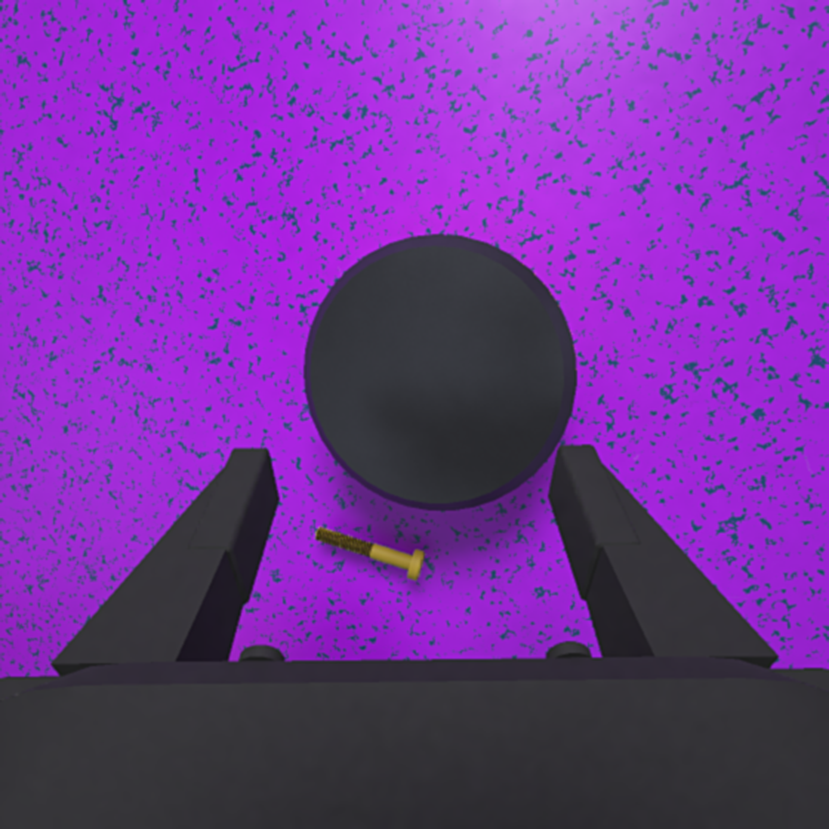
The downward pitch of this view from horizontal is 74 degrees.
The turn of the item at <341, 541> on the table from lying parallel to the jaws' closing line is 14 degrees.
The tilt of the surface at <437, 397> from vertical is 90 degrees.
